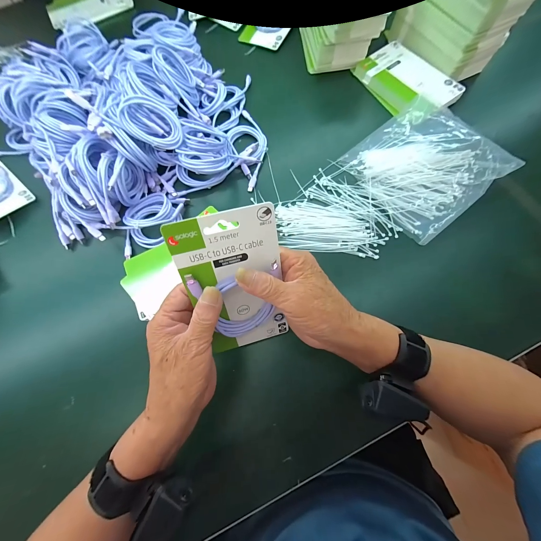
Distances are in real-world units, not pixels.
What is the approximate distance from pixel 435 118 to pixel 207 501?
0.668 m

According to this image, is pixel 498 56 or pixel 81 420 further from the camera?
pixel 498 56

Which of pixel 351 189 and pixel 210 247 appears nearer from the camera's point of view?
pixel 210 247

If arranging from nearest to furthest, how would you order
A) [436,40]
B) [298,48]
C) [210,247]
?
[210,247], [436,40], [298,48]

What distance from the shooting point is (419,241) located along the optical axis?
1.204 feet

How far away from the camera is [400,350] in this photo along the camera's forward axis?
0.238 m

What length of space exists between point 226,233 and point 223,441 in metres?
0.294

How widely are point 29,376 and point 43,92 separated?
0.511m

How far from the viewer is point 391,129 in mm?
423

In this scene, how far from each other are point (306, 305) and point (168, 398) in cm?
14.4

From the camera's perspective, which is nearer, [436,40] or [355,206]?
[355,206]

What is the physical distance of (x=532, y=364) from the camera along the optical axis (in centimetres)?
82.2

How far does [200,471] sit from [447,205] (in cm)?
52.2

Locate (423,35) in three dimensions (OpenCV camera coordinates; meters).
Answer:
(0.283, -0.435, 0.450)

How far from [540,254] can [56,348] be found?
2.863 feet

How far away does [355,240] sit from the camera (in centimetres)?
37.7

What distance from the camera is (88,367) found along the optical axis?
55.3cm

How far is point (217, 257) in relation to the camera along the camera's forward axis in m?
0.232

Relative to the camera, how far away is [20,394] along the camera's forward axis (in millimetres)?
448

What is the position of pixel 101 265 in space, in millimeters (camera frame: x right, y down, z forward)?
(-397, -11, 571)

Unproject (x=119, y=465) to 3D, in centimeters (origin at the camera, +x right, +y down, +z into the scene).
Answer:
(-13.0, 16.8, 21.0)

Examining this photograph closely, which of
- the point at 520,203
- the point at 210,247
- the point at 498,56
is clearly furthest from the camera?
the point at 498,56

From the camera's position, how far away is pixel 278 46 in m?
0.520
